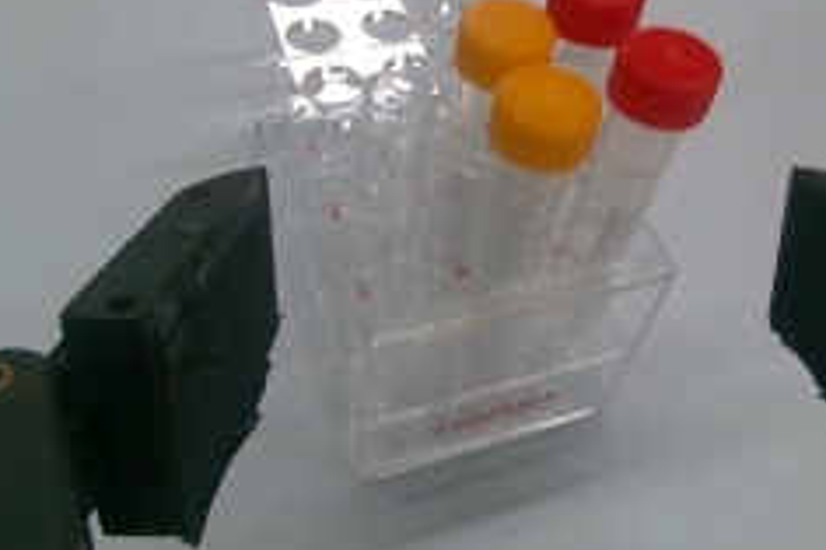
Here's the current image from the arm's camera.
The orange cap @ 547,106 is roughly 20 mm across.
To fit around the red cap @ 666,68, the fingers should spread 20 mm.
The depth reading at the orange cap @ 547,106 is 147 mm.
